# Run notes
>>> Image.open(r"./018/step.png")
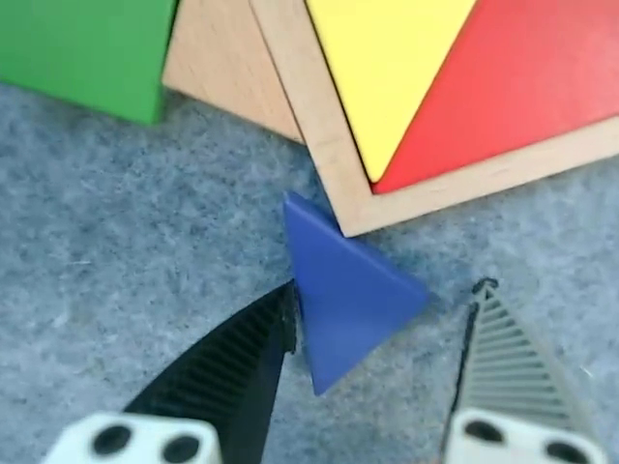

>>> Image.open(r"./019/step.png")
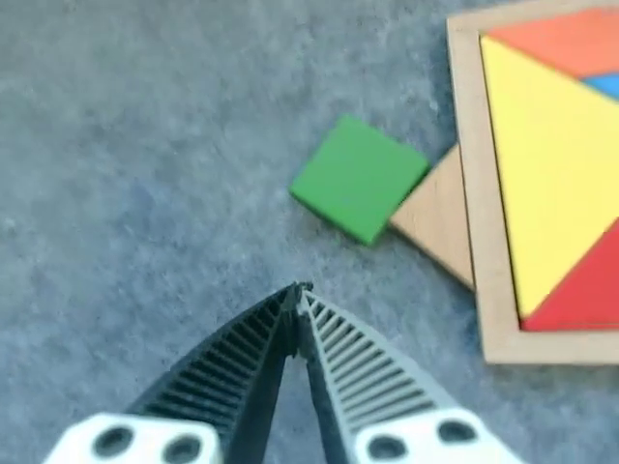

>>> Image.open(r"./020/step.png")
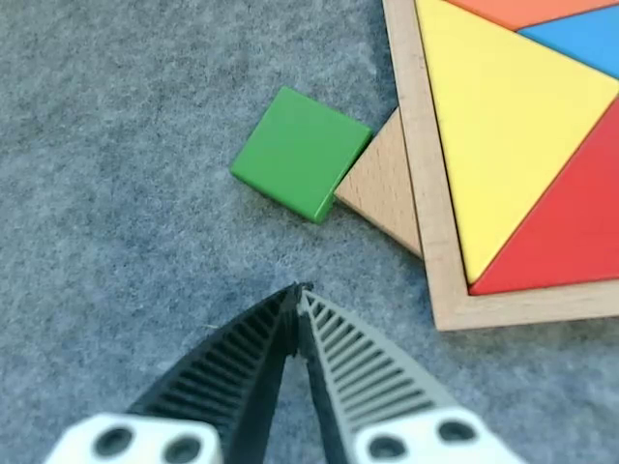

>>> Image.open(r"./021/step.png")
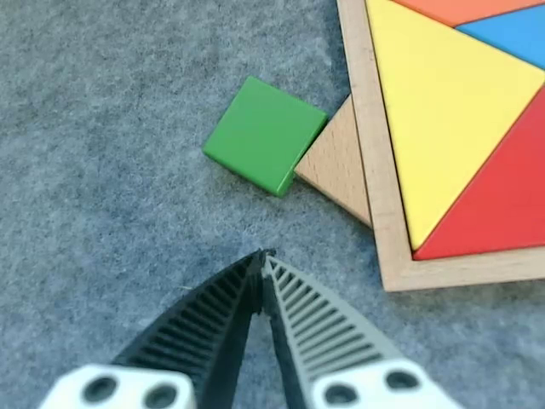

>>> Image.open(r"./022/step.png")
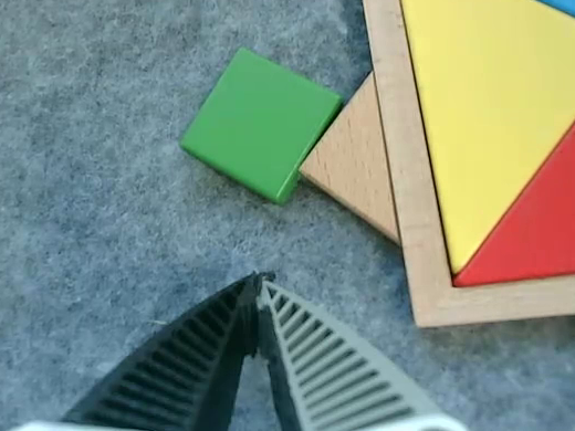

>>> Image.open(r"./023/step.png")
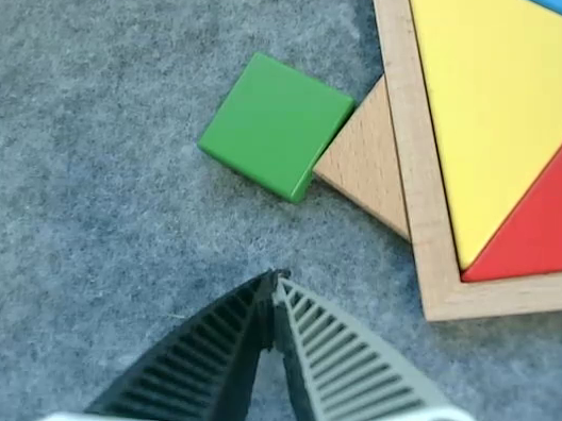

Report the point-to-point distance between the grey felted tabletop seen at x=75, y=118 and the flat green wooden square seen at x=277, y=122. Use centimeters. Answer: 8.3 cm
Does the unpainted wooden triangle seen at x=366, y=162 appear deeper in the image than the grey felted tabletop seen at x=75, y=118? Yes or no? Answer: no
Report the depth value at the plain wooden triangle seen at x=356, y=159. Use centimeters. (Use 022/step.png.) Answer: 13.9 cm
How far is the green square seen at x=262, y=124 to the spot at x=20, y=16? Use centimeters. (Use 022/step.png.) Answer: 11.6 cm
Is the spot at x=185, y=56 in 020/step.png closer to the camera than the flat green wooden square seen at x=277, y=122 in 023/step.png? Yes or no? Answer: no
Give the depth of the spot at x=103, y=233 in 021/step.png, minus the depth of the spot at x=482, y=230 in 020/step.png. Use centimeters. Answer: 4.3 cm
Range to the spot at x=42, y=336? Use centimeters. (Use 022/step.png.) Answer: 16.1 cm
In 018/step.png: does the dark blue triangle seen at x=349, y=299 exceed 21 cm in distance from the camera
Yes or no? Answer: no
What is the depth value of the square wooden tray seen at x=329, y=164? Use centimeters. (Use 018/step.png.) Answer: 10.0 cm
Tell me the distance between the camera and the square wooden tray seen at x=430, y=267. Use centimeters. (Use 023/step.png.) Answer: 12.7 cm
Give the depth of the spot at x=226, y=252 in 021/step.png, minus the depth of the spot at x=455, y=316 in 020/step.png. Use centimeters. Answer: 2.8 cm
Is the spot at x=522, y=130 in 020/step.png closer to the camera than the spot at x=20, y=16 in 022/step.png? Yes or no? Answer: yes
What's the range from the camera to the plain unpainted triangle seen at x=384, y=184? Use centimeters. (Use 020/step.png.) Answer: 13.8 cm
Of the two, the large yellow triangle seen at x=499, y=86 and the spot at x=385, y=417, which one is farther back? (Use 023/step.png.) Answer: the large yellow triangle seen at x=499, y=86
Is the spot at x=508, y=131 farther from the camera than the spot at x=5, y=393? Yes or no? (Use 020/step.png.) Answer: no
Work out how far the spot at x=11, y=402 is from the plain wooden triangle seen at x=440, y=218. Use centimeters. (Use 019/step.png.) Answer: 18.6 cm
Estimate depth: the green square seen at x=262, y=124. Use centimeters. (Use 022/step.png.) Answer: 14.5 cm
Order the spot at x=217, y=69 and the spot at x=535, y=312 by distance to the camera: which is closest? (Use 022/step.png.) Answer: the spot at x=535, y=312
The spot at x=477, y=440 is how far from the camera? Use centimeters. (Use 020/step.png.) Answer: 7.3 cm
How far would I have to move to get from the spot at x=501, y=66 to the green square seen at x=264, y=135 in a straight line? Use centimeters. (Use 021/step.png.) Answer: 8.2 cm
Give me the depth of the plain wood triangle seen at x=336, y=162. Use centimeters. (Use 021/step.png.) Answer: 13.8 cm
